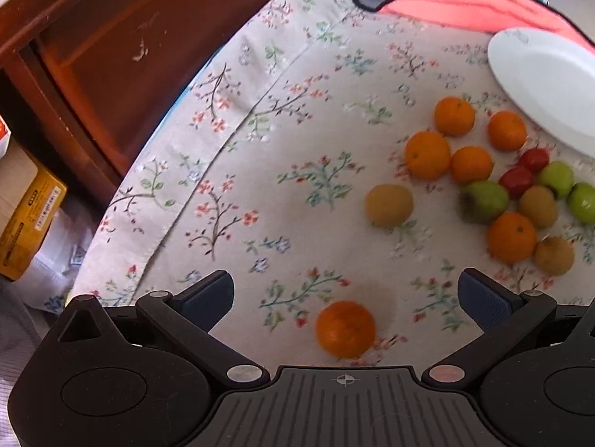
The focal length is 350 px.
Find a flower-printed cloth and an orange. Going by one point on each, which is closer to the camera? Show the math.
Flower-printed cloth: pixel (254, 179), depth ≈ 23.9 cm
Orange: pixel (344, 326), depth ≈ 16.3 cm
Depths: 16.3 < 23.9
Closer to the camera: orange
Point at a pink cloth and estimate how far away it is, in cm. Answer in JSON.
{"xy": [486, 4], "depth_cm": 34.7}
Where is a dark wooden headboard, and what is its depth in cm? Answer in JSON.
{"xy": [100, 37], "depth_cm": 16.3}
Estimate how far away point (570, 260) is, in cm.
18.9
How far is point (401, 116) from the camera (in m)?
0.271
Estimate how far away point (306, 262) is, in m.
0.207
